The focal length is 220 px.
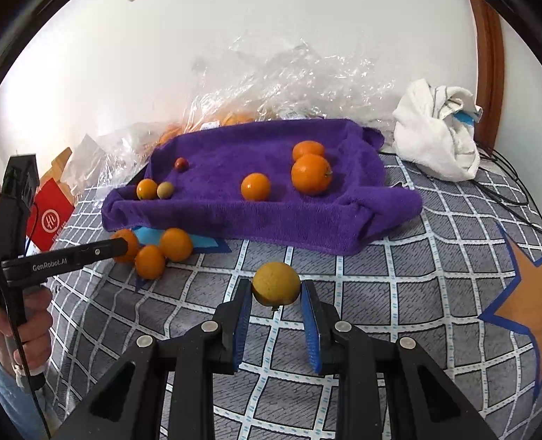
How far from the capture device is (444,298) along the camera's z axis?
0.110m

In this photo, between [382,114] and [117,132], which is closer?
[382,114]

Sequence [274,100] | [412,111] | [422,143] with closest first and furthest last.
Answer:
1. [422,143]
2. [412,111]
3. [274,100]

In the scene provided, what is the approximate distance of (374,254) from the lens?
0.534ft

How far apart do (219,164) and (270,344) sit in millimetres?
264

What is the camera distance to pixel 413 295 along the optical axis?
0.126 metres

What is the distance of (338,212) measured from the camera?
15.8 centimetres

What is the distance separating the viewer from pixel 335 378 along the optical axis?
0.338 feet

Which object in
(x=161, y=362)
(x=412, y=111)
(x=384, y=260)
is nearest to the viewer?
(x=161, y=362)

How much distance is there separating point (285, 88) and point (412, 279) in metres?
0.390

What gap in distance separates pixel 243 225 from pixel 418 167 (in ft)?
0.784

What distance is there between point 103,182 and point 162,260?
1.187 ft

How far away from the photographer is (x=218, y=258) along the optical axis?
0.640 feet

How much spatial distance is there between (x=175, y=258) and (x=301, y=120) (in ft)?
0.870

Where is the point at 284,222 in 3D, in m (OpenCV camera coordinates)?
(0.011, 0.002, 0.177)

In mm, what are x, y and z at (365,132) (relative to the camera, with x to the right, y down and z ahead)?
(138, -131, 279)

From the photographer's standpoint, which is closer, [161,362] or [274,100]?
[161,362]

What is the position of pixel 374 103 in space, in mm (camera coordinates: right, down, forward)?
(190, -221, 329)

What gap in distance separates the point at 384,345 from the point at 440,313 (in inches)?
3.48

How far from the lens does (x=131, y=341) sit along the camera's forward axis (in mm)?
140

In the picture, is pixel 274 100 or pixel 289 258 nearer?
pixel 289 258

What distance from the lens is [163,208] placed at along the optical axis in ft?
0.712

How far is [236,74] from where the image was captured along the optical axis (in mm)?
380
